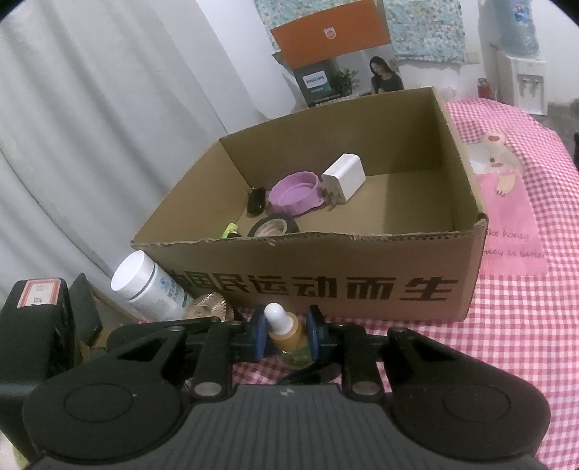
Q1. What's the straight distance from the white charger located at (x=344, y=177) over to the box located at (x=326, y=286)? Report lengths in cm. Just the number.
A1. 15.4

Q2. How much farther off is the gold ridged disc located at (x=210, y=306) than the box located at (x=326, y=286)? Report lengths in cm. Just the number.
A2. 5.0

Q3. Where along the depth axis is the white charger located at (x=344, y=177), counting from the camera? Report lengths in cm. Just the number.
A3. 28.9

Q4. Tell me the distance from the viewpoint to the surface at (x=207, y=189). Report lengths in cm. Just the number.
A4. 33.8

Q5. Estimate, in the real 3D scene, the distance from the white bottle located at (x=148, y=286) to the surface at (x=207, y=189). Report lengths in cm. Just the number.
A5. 16.0

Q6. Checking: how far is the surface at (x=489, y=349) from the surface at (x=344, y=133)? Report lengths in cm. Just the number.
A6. 26.9

